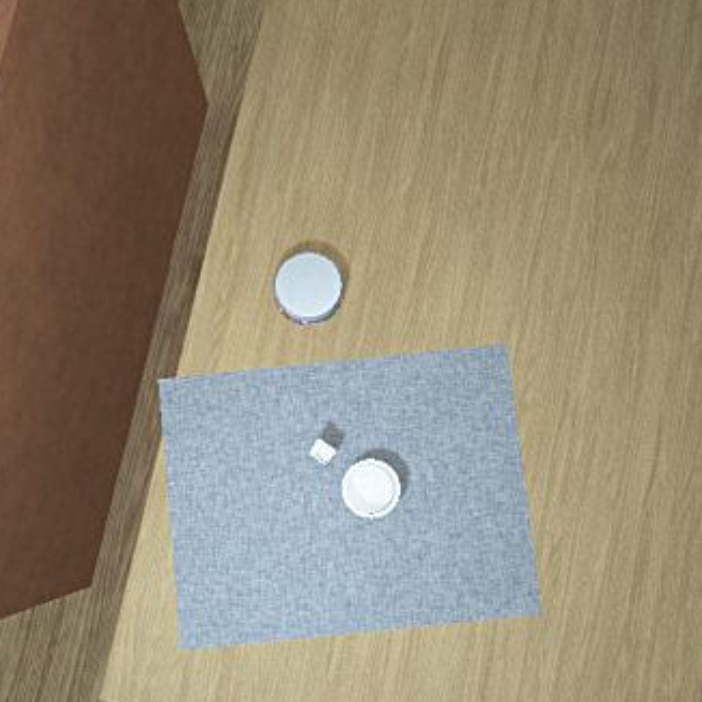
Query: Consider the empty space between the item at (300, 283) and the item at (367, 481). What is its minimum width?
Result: 17.4 centimeters
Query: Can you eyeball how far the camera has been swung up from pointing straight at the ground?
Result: 10°
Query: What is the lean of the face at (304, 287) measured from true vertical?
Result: 90°
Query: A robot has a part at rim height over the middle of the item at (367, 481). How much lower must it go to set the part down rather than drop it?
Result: 4.6 centimeters
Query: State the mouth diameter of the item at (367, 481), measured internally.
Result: 5.7 centimeters
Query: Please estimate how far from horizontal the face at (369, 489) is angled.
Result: 0°
